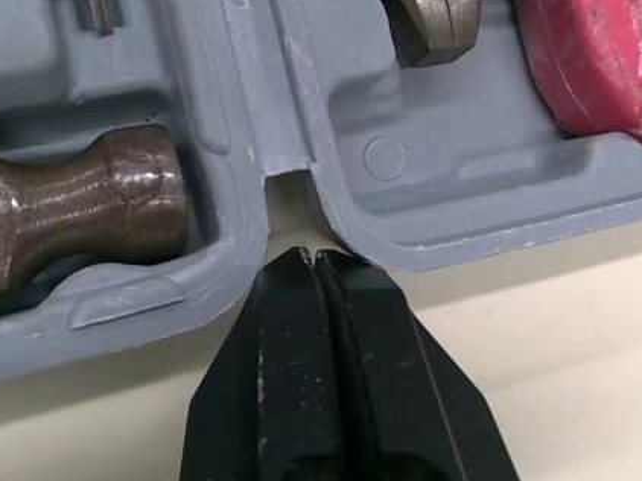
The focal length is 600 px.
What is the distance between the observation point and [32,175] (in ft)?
0.27

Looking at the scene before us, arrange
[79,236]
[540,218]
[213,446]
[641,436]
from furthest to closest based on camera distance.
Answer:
[641,436]
[540,218]
[79,236]
[213,446]

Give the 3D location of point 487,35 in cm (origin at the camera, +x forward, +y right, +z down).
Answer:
(11.6, 3.2, -4.0)

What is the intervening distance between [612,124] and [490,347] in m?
0.05

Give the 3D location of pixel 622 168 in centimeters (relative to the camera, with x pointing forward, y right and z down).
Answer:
(11.2, 5.5, -1.3)

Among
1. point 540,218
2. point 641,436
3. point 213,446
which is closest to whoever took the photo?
point 213,446

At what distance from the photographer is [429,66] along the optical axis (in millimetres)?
108

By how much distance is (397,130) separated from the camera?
0.11 metres

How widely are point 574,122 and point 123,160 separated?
84 mm

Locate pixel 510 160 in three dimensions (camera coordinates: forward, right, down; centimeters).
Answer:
(11.4, 3.5, -1.5)

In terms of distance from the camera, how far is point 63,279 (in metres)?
0.09

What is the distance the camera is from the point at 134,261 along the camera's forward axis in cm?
8.8

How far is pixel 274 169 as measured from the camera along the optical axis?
92mm

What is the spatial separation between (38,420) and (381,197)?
7.0 cm

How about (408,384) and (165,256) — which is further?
(165,256)

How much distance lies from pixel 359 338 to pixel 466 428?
0.01 metres

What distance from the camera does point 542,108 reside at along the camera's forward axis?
0.12 meters

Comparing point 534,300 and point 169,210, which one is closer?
point 169,210

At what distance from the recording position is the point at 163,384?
0.333 feet

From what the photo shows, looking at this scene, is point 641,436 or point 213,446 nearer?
point 213,446

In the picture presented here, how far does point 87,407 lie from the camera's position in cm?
9.8

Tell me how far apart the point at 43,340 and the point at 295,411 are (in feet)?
0.13

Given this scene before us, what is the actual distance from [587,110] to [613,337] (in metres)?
0.05
